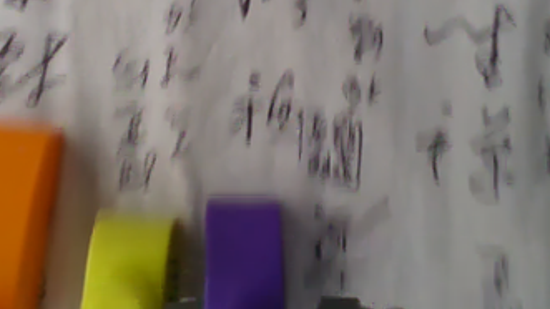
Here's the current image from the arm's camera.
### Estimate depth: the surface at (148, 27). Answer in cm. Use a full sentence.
The surface at (148, 27) is at a depth of 33.3 centimetres.

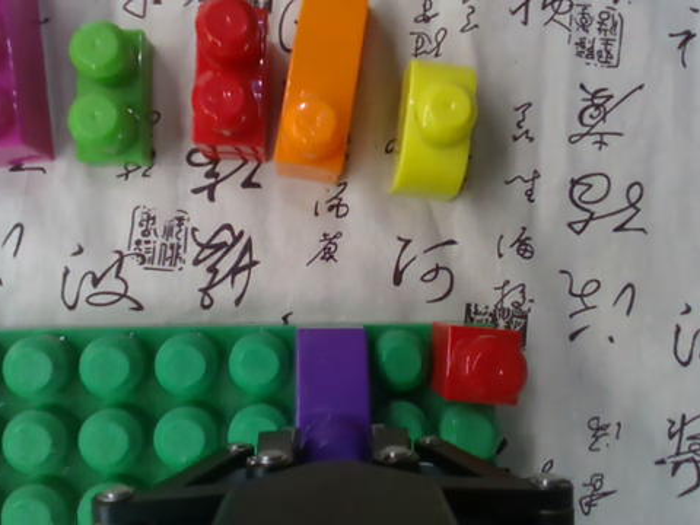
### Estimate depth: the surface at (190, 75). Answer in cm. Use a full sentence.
The surface at (190, 75) is at a depth of 32.9 centimetres.

